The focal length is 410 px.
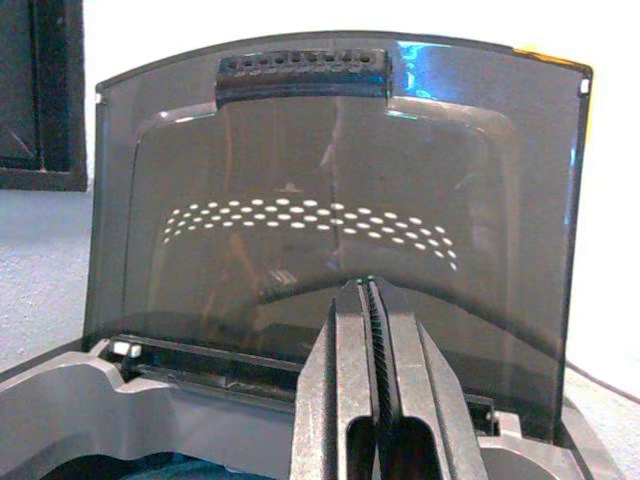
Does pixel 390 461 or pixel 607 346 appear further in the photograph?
pixel 607 346

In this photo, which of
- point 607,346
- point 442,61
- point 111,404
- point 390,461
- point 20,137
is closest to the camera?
point 390,461

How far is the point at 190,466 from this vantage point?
0.376 metres

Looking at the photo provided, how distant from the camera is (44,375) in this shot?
1.144 ft

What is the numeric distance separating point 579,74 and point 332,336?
1.032ft

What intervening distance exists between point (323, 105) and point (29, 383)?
34.3 centimetres

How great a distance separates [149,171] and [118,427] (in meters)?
0.240

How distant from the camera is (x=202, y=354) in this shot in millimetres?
365

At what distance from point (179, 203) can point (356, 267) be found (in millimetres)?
182

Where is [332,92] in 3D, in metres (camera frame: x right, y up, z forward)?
(0.008, 0.118, 0.333)

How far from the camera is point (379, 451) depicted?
0.241 ft

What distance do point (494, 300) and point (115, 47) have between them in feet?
1.902

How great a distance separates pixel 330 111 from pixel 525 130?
152 millimetres

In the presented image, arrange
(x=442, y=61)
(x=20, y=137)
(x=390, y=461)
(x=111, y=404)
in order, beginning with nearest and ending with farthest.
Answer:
(x=390, y=461), (x=442, y=61), (x=111, y=404), (x=20, y=137)

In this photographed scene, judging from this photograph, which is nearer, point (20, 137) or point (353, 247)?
point (353, 247)

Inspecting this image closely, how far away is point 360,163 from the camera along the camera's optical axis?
0.336 m

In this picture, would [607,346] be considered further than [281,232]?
Yes

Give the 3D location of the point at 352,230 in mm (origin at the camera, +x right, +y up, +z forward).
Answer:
(25, 4, 345)

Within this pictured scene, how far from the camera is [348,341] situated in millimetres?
80

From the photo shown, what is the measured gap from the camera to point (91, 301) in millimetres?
406

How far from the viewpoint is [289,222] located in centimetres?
36.0

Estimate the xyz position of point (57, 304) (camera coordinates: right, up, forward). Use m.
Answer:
(-0.355, -0.093, 0.532)

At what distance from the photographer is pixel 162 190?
1.279 feet
